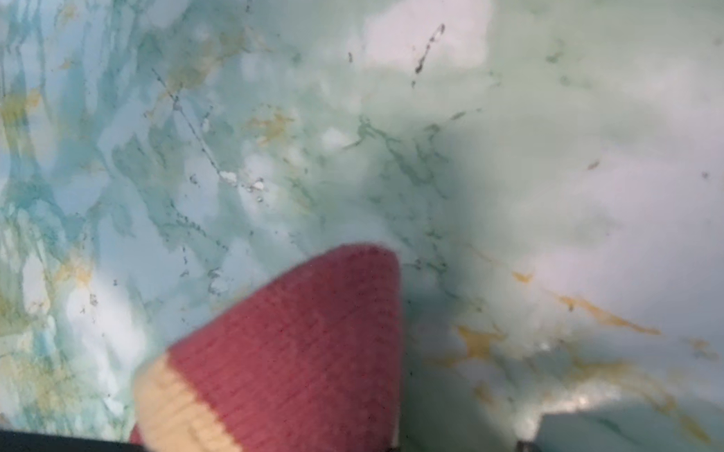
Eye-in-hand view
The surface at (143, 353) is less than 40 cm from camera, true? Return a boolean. true
